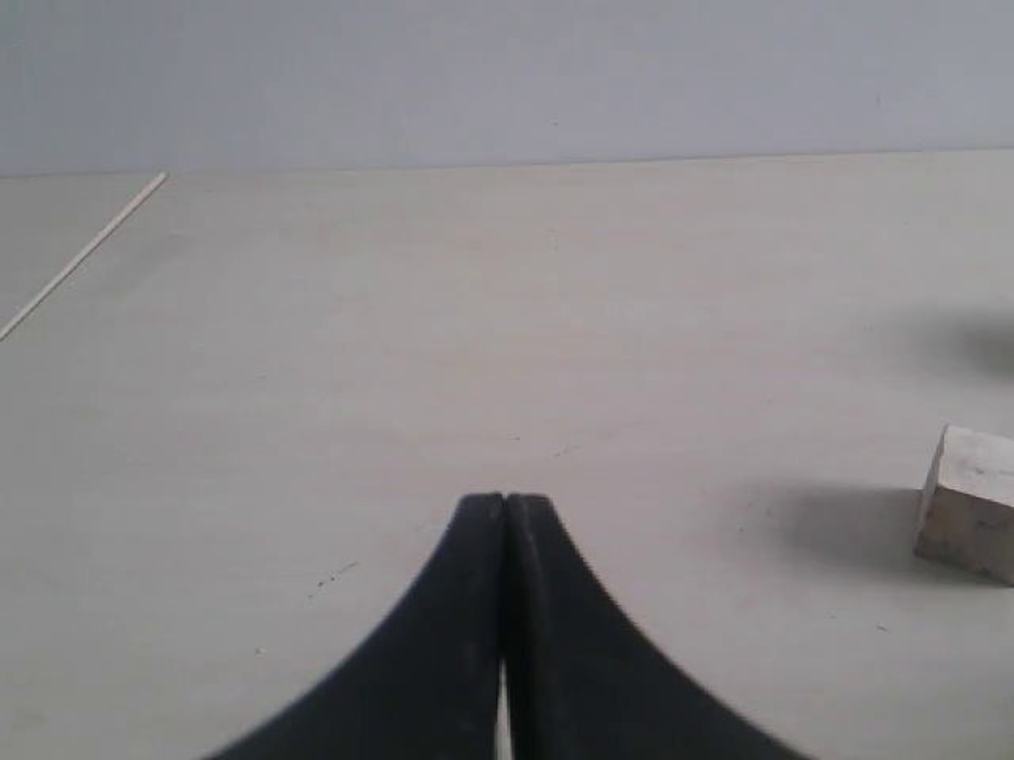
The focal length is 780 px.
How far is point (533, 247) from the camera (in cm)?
54.9
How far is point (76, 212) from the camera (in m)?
0.638
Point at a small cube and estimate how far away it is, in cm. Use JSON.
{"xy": [967, 510], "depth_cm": 29.8}
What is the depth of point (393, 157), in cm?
67.2
